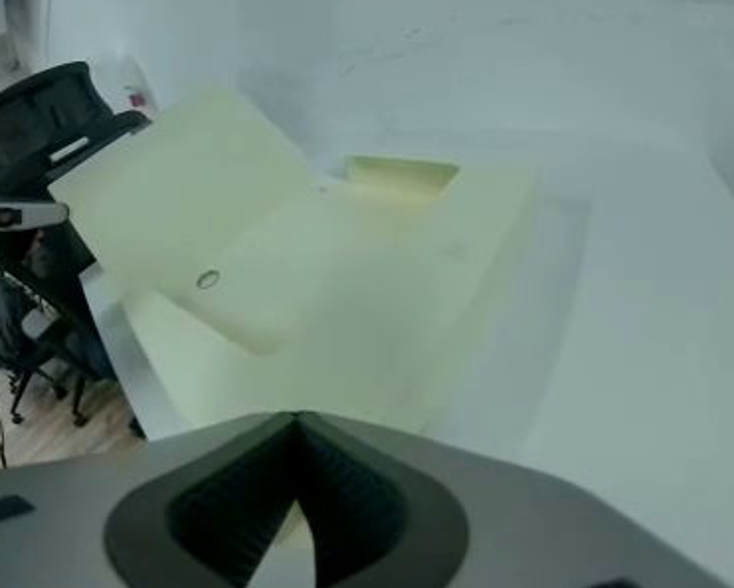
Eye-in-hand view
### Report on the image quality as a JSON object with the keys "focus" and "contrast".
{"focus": "soft", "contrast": "low and hazy over the pale areas"}

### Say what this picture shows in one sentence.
A gripper is over a white surface on which an open, pale yellow folder-like item is lying, with black office chairs off to the left.

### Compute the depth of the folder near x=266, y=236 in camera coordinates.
35.1 cm

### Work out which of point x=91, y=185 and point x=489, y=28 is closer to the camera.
Point x=91, y=185

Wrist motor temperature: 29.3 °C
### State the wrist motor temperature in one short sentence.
The wrist motor temperature is 29.3 °C.

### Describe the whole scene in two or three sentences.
A pale yellow, folder-like item lies open on a white surface, with a small ring-shaped mark or object on it. The grey and black jaws of a gripper fill the bottom of the view. Black office chairs and a wood-look floor can be seen at the left.

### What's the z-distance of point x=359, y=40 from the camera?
45.0 cm

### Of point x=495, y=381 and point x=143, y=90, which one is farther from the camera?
Point x=143, y=90

